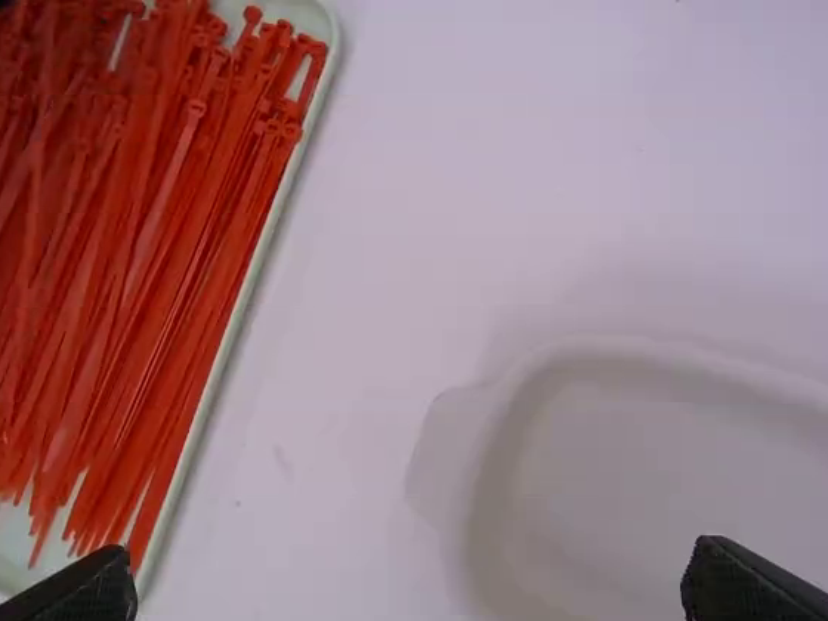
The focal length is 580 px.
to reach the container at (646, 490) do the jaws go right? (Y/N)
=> Y
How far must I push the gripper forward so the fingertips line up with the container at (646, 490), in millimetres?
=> around 145 mm
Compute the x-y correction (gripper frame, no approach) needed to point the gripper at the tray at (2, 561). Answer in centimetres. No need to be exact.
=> left: 24 cm and down: 18 cm
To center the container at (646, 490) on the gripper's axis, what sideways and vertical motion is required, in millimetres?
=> right: 108 mm and down: 97 mm
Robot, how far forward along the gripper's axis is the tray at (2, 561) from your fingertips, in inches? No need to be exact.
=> around 7 in
